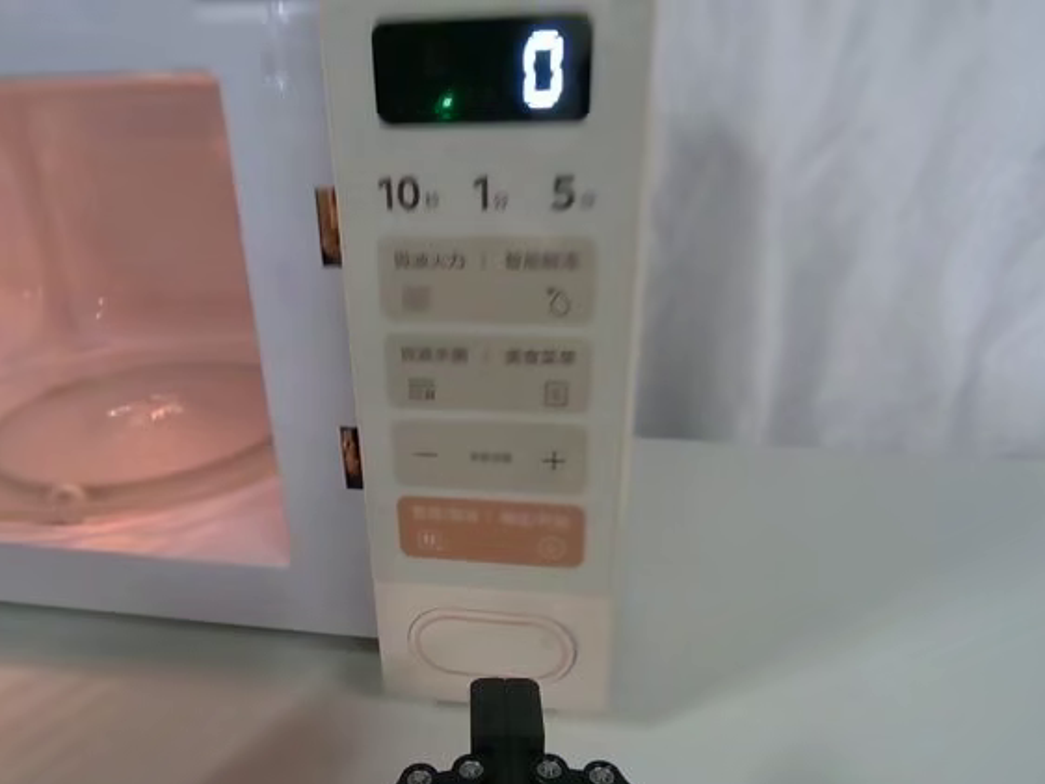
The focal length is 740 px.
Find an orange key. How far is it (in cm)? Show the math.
Position in the image: (491, 535)
Opposite edges: (399, 525), (584, 537)
Span in pixels = √((584 − 399)² + (537 − 525)²) = 185 px
Real span ≈ 5.9 cm
Distance = focal length × real span ÷ span in pixels = 740 × 5.9 ÷ 185 = 23.6 cm
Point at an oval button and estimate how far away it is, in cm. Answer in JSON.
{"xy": [495, 643], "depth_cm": 25.1}
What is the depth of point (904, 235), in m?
0.49
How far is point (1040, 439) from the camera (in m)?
0.53
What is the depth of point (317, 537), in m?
0.26
